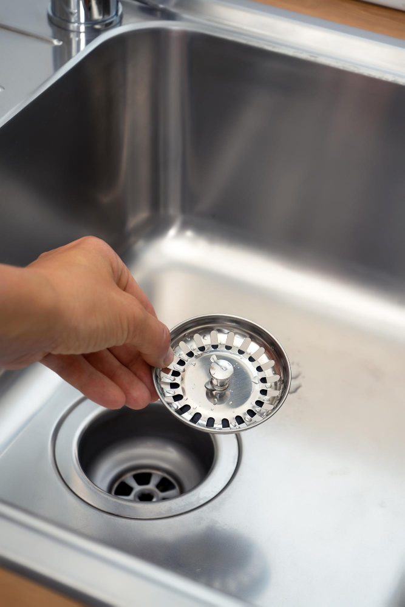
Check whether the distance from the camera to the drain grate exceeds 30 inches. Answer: no
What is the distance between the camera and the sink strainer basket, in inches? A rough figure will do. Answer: 20 inches
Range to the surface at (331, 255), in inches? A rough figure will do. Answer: 26 inches
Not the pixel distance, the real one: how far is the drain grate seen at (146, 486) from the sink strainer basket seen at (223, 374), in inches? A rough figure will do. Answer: 5 inches
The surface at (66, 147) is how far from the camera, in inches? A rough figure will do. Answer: 23 inches
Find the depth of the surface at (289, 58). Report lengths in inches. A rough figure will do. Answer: 23 inches
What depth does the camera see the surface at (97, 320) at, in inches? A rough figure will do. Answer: 17 inches
